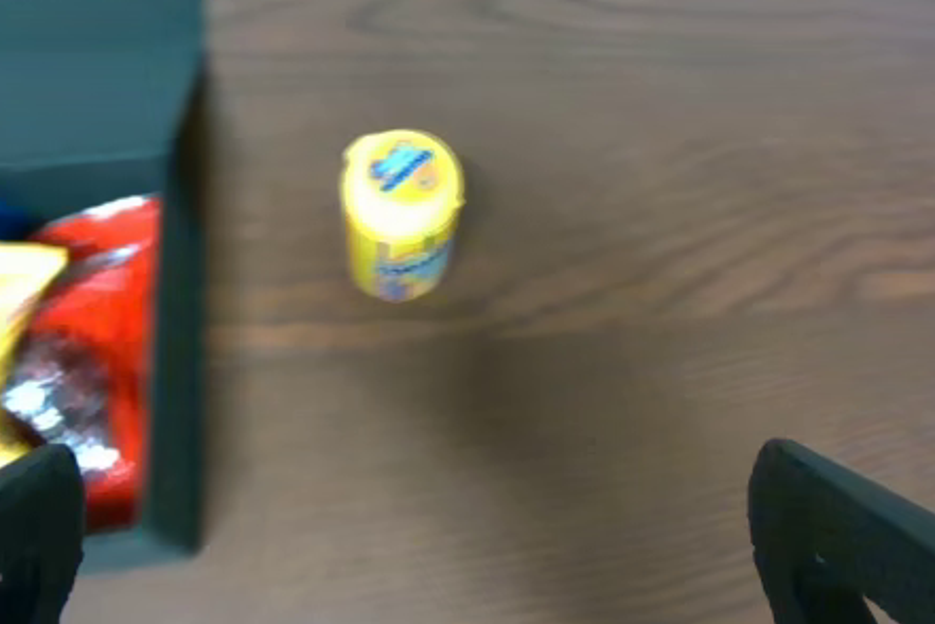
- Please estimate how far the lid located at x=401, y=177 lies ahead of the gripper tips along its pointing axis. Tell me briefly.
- Roughly 23 cm.
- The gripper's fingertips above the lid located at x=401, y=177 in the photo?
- No.
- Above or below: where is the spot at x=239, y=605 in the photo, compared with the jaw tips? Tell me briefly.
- In the photo, the spot at x=239, y=605 is below the jaw tips.
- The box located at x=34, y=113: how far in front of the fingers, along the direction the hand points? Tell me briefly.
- It's 31 cm.
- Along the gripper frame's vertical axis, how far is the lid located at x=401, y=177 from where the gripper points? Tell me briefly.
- Go 3 cm down.
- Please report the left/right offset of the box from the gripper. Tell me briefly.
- Looks like 21 cm to the left.
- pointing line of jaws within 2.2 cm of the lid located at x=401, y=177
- No
